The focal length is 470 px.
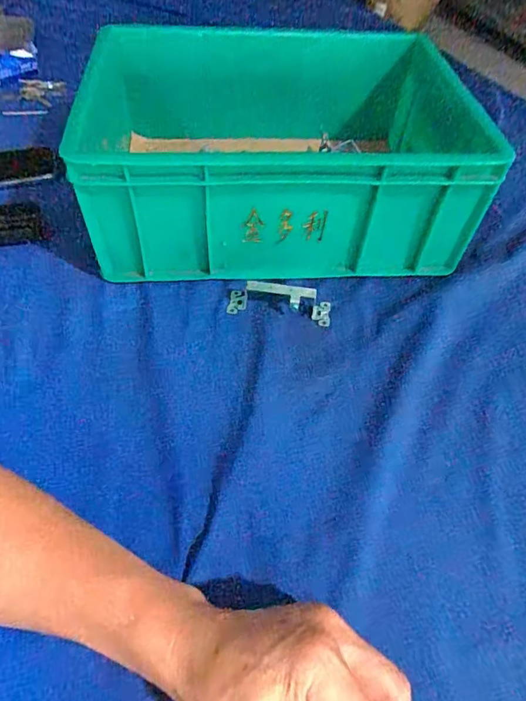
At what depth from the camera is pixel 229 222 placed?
45.1cm

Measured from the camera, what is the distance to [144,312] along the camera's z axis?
50.7cm

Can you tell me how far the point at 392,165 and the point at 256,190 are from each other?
0.393 feet

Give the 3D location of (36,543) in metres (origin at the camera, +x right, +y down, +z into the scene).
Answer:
(-0.132, 0.112, 0.272)

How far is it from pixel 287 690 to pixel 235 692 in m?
0.03

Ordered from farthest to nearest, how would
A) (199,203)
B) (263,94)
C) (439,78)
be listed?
(263,94) → (439,78) → (199,203)

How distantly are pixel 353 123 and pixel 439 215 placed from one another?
0.27 m

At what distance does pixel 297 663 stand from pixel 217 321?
0.33 metres

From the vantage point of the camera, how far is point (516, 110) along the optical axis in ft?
2.32

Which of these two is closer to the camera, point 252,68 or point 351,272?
point 351,272

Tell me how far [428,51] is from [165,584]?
2.063 feet

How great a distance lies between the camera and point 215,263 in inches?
19.47

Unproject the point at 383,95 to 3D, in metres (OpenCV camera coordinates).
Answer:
(0.158, -0.334, 0.615)

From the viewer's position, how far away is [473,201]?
45.2 cm

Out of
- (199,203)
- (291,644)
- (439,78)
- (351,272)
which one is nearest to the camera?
(291,644)

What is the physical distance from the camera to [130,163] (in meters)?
0.39

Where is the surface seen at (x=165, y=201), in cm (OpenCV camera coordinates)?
(-8.9, -13.6, 43.0)

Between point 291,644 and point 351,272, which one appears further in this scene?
point 351,272

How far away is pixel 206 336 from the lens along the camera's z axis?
1.644ft

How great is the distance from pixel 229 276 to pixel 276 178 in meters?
0.13

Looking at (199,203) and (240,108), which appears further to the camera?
(240,108)

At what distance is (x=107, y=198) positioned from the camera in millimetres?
428

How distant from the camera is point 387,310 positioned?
19.24 inches
